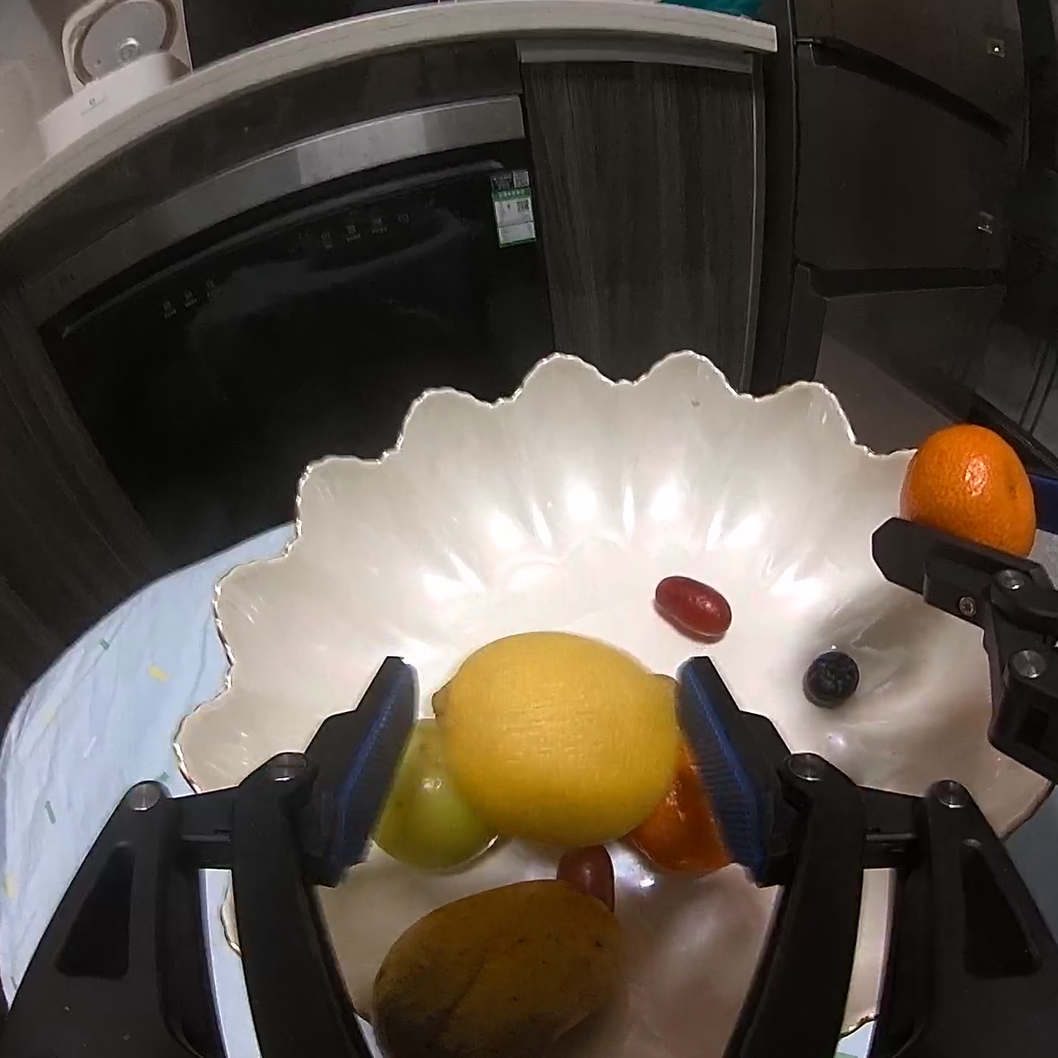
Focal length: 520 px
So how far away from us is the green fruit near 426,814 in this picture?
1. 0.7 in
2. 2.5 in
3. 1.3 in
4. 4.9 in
4.
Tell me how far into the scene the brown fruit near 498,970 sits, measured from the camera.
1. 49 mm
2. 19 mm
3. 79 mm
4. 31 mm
3.
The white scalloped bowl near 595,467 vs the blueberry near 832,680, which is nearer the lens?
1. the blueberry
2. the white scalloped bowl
1.
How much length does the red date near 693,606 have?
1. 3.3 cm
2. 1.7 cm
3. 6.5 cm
1.
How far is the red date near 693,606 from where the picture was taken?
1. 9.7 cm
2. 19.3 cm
2.
